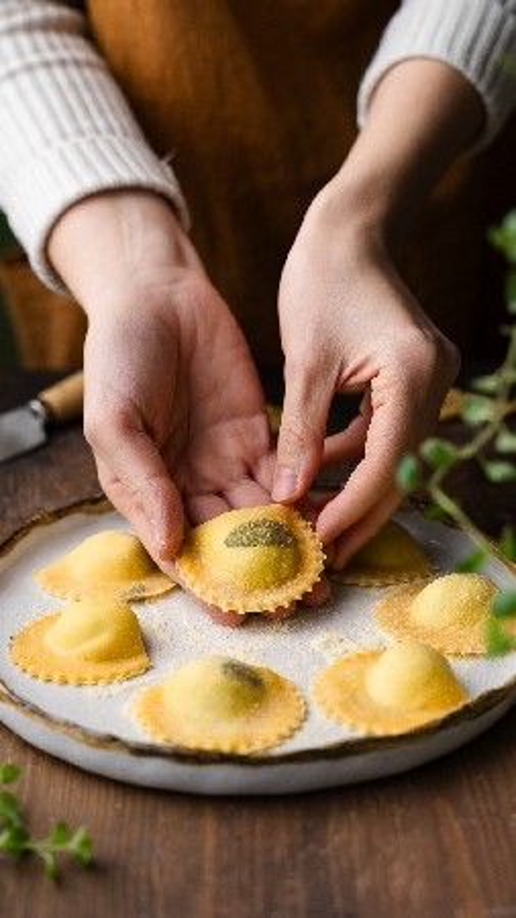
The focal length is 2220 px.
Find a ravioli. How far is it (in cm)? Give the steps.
Location: (221, 706)
Edges: (133, 706), (304, 706)
Span in pixels = 304 - 133 = 171 px
Real span: about 7.0 cm
Distance from the camera = focal length * real span / span in pixels = 2220 * 7.0 / 171 = 90.9 cm
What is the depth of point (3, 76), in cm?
121.0
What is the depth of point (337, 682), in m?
0.930
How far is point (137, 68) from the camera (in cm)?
126.0
